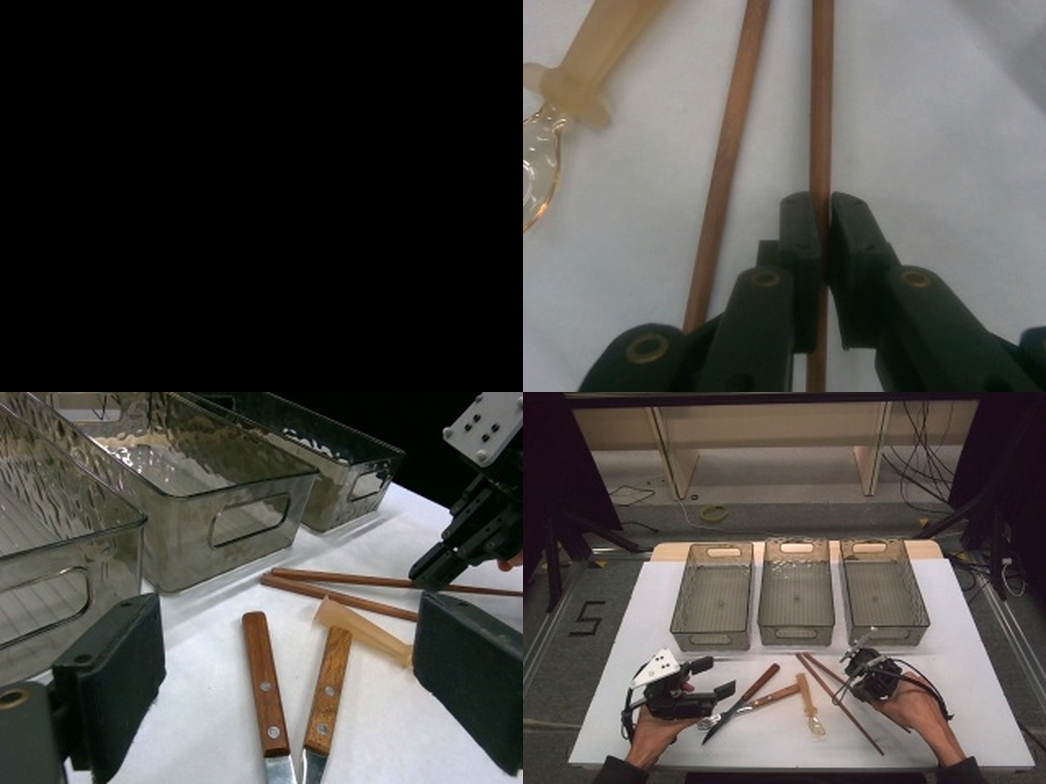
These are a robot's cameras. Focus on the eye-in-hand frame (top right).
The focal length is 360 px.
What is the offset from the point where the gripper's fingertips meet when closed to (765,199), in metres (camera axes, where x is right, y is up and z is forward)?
(-0.017, 0.005, 0.010)

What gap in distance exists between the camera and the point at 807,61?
12.3 centimetres

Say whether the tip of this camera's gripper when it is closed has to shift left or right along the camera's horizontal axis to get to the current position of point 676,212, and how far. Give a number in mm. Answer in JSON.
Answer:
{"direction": "left", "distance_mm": 47}

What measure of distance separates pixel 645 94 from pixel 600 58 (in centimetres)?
1.7

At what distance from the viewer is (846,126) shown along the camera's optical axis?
12.3cm

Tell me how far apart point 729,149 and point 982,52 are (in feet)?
0.313

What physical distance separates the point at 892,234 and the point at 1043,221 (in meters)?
0.054

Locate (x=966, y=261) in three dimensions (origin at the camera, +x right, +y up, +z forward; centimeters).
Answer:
(6.4, -2.3, 12.3)

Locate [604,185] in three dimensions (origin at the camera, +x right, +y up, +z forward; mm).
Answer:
(-62, 4, 122)

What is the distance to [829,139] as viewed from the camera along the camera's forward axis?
12.1 centimetres

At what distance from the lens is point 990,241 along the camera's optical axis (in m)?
0.123

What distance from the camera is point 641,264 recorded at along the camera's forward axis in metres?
0.122

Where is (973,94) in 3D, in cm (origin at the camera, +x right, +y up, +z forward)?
(6.7, 3.6, 12.4)

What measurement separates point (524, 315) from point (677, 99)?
9.1 centimetres

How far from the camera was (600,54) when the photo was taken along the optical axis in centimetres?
11.2

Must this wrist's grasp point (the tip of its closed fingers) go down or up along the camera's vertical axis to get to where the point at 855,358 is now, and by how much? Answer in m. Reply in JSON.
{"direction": "down", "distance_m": 0.050}

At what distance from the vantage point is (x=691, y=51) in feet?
0.402

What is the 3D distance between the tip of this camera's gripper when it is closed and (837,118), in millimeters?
36

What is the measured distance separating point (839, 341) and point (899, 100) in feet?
0.282

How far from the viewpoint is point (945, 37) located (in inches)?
4.87

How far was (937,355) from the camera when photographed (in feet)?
0.154

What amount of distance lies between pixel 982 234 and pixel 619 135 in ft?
0.429
